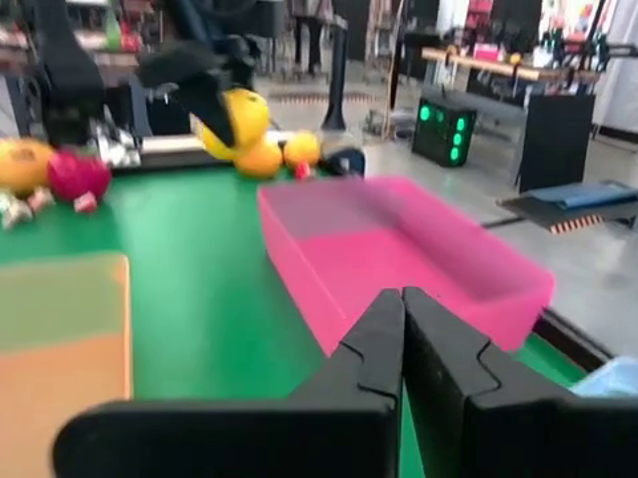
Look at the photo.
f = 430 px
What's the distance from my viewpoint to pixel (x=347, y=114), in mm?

Around 4464 millimeters.

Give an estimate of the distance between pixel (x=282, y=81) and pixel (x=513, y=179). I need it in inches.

Around 114.3 inches.

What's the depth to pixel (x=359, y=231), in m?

Around 0.527 meters.

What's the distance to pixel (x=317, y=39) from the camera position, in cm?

Around 489.8 centimeters.

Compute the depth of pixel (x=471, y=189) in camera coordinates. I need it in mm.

Around 3105 millimeters.

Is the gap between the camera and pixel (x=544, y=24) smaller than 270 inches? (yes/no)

Yes.

